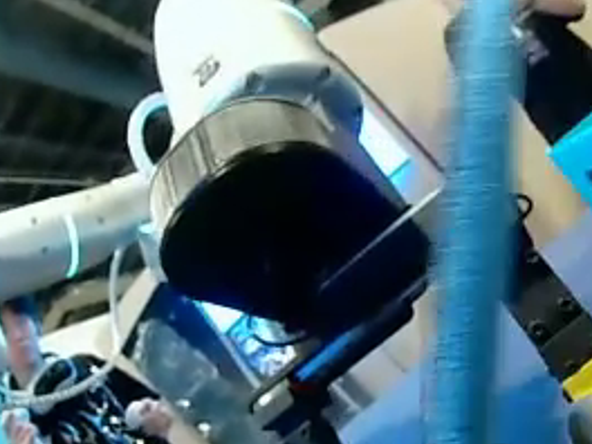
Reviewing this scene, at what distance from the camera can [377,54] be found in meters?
1.939

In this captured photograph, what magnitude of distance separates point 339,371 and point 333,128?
0.093m

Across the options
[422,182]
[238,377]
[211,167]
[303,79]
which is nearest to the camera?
[211,167]

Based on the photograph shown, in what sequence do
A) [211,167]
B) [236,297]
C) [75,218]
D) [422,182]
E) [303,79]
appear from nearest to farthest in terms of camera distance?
[211,167]
[236,297]
[303,79]
[75,218]
[422,182]

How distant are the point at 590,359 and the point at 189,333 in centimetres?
253.8

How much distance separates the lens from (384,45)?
1.949 m

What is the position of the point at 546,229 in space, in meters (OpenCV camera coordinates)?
(0.986, 0.019, 1.690)

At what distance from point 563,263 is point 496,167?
0.622 meters

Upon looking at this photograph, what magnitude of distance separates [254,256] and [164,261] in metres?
0.030

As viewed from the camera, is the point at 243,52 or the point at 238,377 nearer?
the point at 243,52

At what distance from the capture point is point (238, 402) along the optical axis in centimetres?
241.1

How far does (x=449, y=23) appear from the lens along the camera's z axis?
191.8cm

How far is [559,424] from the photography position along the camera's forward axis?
0.281m

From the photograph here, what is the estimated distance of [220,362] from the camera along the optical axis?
2447mm

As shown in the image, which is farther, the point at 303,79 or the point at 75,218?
the point at 75,218

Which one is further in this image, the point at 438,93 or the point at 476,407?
the point at 438,93

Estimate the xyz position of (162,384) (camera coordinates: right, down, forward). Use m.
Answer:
(-0.808, 0.859, 2.511)

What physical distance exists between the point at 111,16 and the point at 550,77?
4.219 m

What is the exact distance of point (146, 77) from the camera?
5.153m

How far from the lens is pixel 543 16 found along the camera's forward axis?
4.927 ft

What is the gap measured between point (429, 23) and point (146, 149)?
1.974 m

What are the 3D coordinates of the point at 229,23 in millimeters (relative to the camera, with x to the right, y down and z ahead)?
(-44, -108, 247)

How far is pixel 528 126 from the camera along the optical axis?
1.742 m
